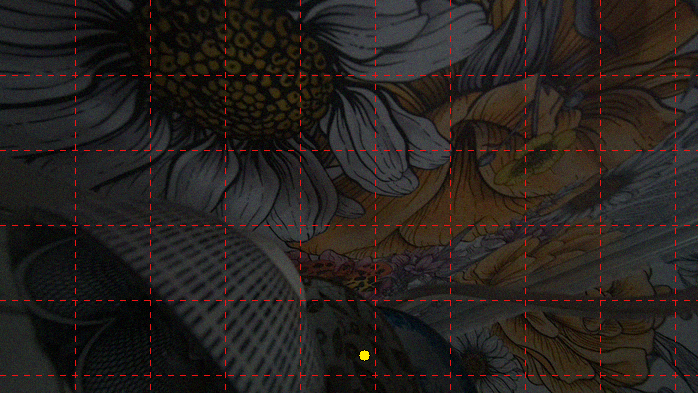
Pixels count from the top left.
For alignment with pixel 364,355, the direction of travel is right.
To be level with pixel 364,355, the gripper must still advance 2.1in.
